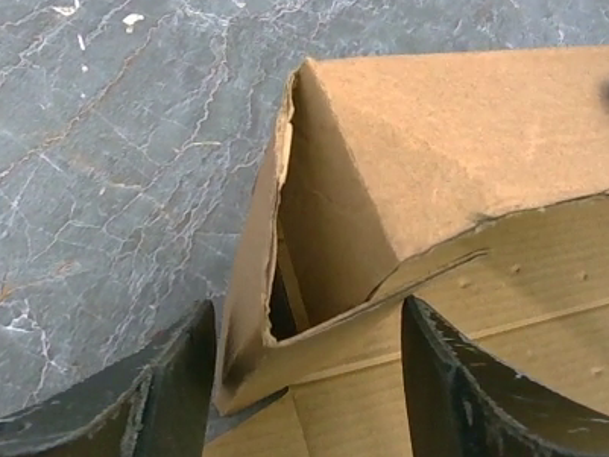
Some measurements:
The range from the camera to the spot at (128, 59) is 22.8cm.
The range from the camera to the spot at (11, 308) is 17.4cm.
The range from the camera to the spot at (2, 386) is 16.3cm.
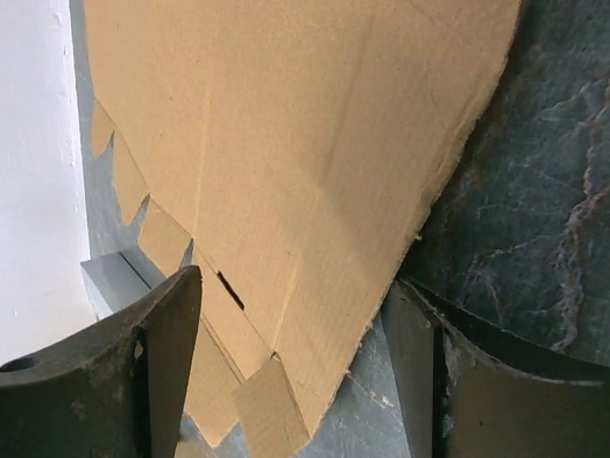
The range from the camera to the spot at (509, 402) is 6.5cm.
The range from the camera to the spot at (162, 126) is 27.0cm.
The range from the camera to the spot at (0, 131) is 44.9cm.
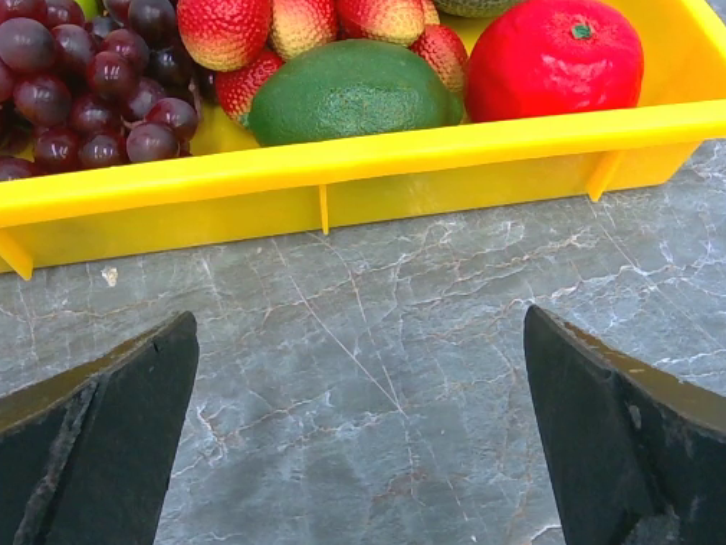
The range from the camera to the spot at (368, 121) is 21.8cm.
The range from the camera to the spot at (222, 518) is 19.8cm.
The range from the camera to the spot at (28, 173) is 23.7cm.
